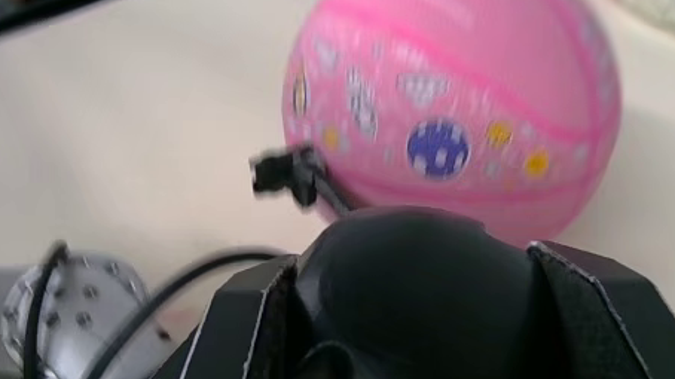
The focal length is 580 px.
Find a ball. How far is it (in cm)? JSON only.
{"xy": [452, 79], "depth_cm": 24.8}
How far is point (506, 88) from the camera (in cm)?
24.9
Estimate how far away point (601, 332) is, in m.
0.069
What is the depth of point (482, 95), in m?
0.248
